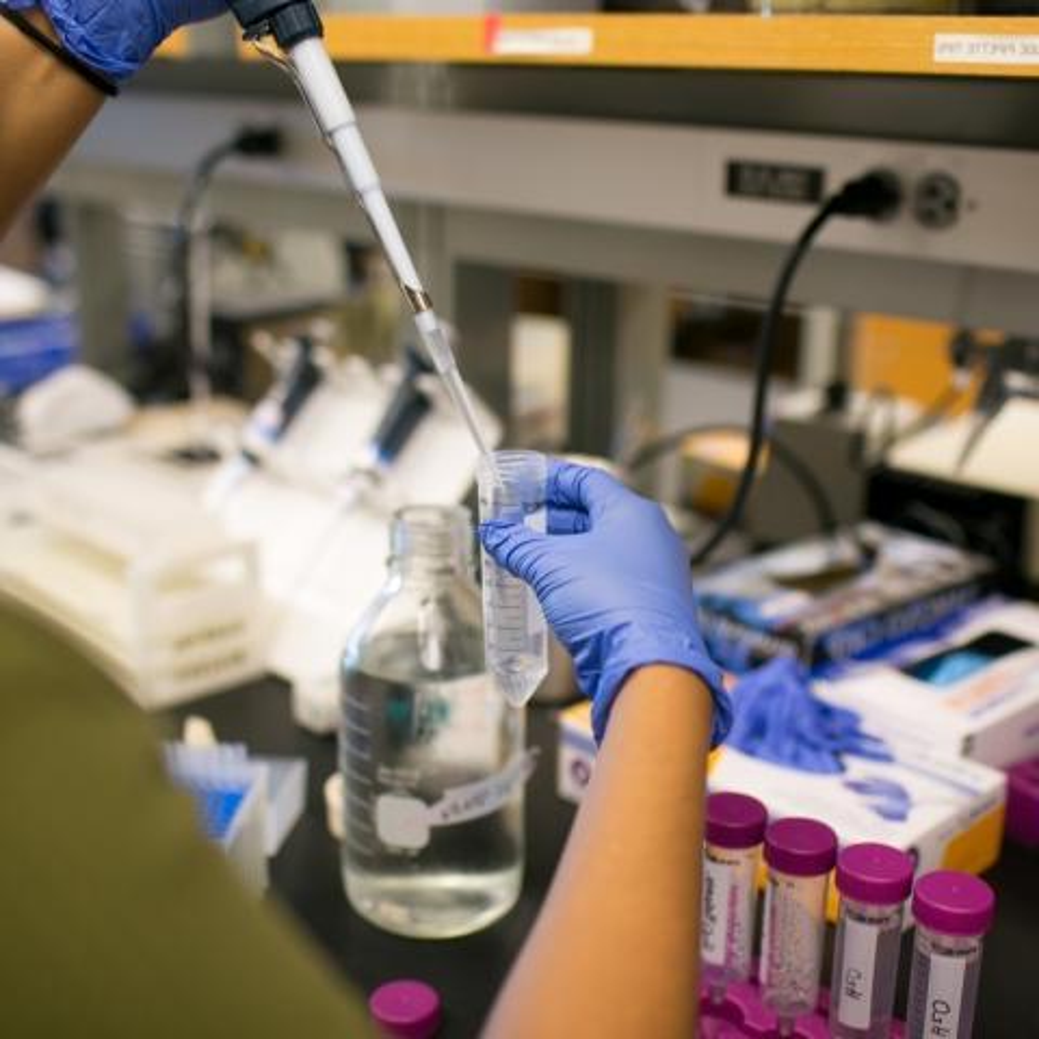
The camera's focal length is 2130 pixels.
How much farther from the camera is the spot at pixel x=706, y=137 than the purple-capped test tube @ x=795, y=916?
About 0.36m
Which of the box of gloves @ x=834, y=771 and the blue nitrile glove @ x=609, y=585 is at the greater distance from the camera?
The box of gloves
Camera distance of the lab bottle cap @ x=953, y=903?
About 0.89m
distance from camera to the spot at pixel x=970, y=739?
About 1.13m
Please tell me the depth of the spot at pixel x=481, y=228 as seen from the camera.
About 1.55m
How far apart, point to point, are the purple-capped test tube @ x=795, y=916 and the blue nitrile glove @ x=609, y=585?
About 0.19m
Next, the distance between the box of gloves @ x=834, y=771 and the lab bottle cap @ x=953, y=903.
About 0.21m
